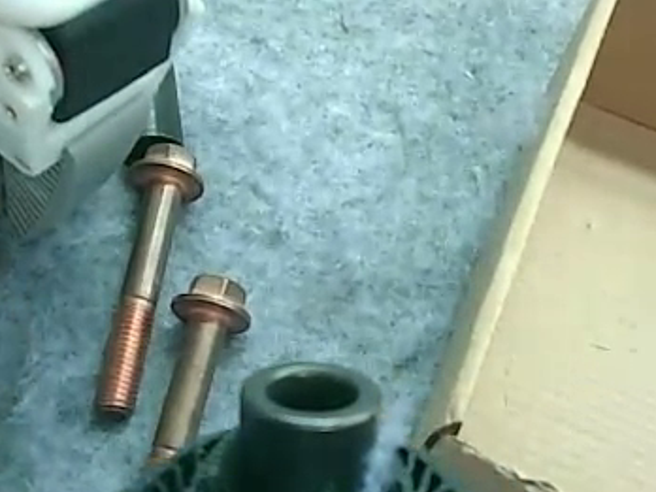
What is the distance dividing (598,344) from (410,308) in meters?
0.054

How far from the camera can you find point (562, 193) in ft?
0.862

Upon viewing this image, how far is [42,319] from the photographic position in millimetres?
219

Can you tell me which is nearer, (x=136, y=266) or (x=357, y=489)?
(x=357, y=489)

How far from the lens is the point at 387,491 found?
0.367ft

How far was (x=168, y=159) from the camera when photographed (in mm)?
230

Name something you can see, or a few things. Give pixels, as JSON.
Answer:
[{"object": "cardboard box", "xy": [517, 285]}]

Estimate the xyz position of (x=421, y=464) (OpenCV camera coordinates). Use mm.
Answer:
(13, 30, 114)

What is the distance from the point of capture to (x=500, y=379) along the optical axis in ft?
0.743

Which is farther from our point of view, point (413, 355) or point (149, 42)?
point (413, 355)

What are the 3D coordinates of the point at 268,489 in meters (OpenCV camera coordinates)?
(-0.007, 0.031, 0.106)

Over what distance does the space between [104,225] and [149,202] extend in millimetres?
16

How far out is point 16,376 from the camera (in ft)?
0.691

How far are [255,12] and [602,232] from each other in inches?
5.24

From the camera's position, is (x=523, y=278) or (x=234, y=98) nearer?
(x=523, y=278)

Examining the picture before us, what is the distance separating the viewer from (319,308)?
0.232 m

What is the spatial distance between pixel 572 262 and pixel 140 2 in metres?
0.147

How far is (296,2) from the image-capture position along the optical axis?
29.2 cm
